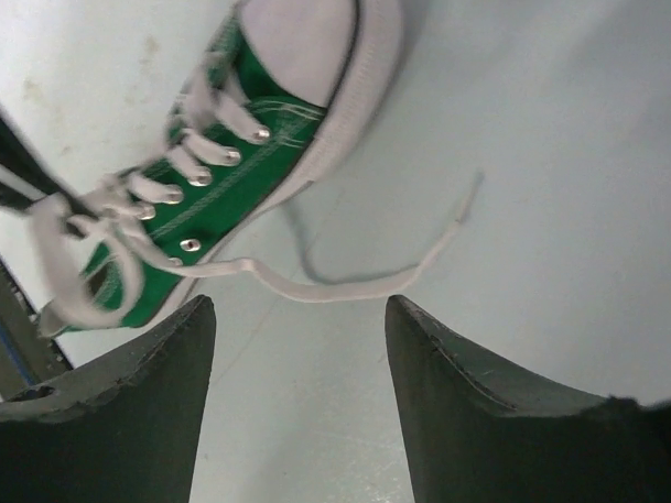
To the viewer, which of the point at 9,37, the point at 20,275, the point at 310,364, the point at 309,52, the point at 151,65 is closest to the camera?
the point at 309,52

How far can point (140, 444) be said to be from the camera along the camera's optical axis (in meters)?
0.080

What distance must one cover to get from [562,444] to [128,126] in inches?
13.12

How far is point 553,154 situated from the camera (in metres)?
0.200

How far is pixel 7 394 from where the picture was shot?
1.480ft

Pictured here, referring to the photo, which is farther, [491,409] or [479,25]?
[479,25]

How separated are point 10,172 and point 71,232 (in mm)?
35

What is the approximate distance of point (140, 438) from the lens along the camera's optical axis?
0.080 metres

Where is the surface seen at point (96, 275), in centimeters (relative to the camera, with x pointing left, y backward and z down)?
(13.8, -26.4, 1.4)

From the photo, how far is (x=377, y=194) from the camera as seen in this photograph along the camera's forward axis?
0.238 meters

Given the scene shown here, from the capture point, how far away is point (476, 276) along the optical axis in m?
0.222

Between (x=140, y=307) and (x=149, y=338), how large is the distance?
0.184 metres

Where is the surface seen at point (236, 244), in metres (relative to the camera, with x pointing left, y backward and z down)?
(0.061, -0.286, -0.004)

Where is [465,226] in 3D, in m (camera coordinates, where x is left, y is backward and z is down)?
(-0.059, -0.221, -0.012)

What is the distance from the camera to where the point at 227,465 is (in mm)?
319

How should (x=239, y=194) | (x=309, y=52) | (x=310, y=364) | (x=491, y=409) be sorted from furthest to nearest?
(x=310, y=364)
(x=239, y=194)
(x=309, y=52)
(x=491, y=409)

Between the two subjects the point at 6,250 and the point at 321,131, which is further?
the point at 6,250

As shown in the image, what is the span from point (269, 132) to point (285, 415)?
171mm

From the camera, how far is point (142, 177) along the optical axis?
218 millimetres

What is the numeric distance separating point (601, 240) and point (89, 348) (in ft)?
1.206

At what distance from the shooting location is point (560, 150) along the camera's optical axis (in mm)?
199

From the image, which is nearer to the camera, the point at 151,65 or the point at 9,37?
the point at 151,65
